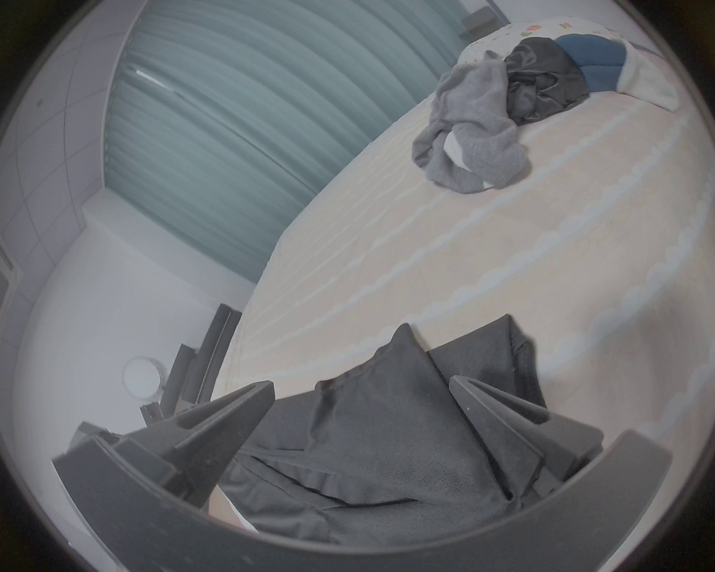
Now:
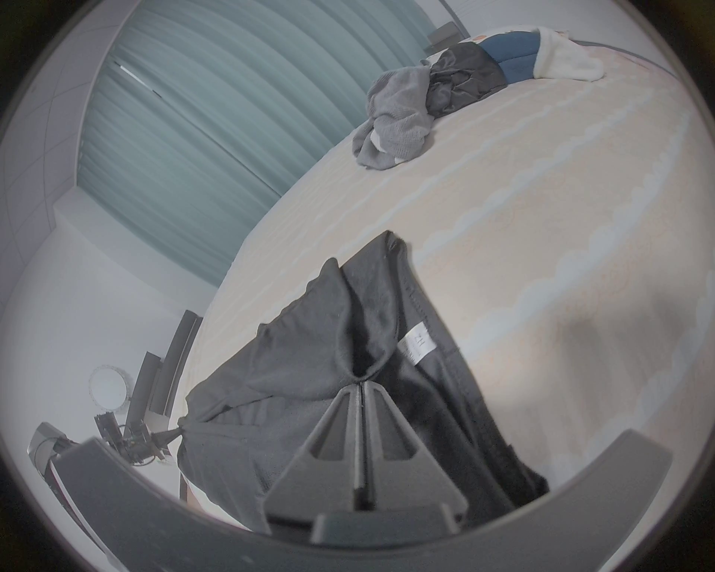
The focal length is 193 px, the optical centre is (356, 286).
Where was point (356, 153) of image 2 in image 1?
[420, 162]
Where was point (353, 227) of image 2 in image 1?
[440, 280]
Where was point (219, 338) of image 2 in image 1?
[260, 359]
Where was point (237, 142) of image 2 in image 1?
[268, 138]
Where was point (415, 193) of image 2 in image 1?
[531, 252]
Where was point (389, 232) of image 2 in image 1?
[510, 320]
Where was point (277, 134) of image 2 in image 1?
[310, 128]
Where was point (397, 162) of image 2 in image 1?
[485, 187]
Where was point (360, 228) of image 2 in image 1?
[453, 285]
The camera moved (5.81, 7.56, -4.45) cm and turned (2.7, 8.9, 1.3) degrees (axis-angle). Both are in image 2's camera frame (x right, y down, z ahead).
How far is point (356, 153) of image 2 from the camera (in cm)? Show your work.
In image 1: (420, 162)
Lens distortion: too large to triangulate
Depth ≈ 37.3 cm
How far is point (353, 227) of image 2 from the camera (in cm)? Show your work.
In image 1: (440, 280)
Lens distortion: small
Corrected for the turn = (440, 280) rotated by (-2.7, -8.9, -1.3) degrees = (406, 288)
Shift in y = 288 - 227 = 61 px
Pixels from centre = 288 - 286 = 2 px
Depth = (focal length * move down - pixels from centre * move ahead) / shift = (193 * 7.56 - 2 * (-4.45)) / 61 = (1459.08 - (-8.9)) / 61 = 1467.98 / 61 = 24.1 cm
